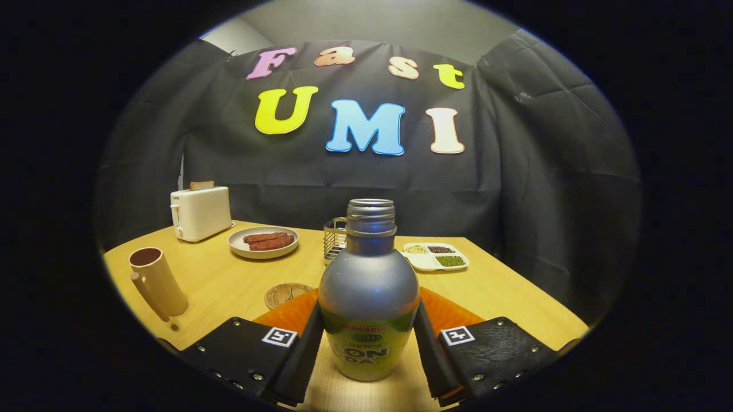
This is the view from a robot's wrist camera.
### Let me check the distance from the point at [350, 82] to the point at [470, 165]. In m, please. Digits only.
0.740

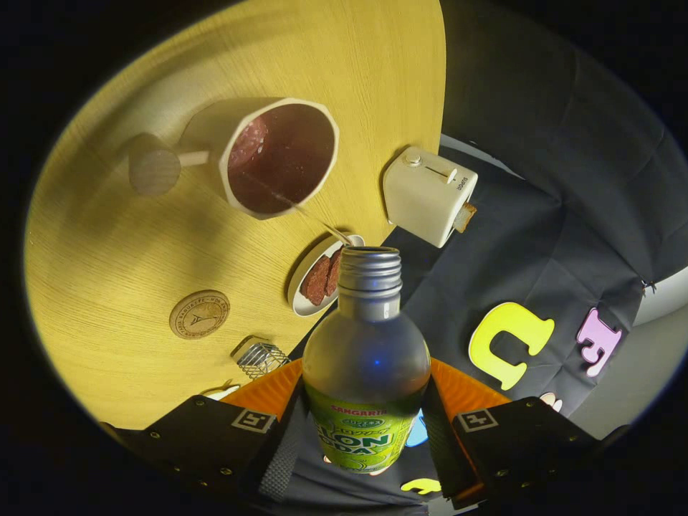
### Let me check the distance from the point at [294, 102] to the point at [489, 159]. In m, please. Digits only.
1.019

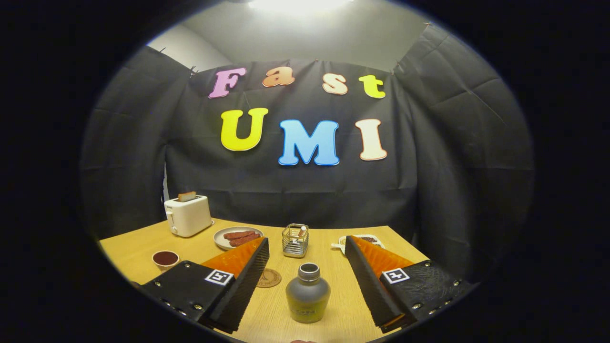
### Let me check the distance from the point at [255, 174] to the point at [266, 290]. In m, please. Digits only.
0.700

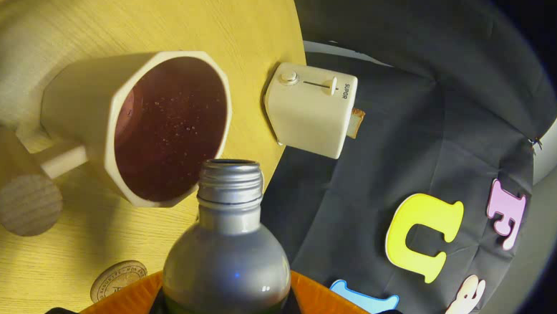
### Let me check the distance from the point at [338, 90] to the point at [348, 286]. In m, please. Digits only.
0.642

